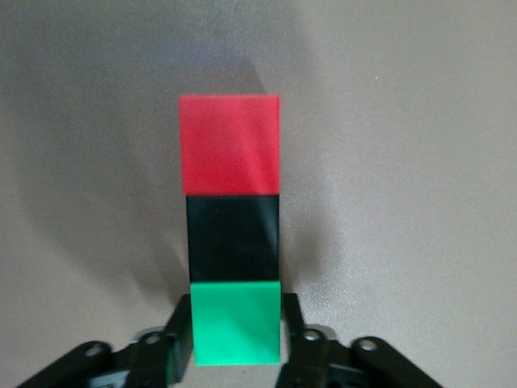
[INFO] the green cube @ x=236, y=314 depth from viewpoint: 12.6 centimetres.
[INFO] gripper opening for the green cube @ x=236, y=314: 3.5 centimetres.
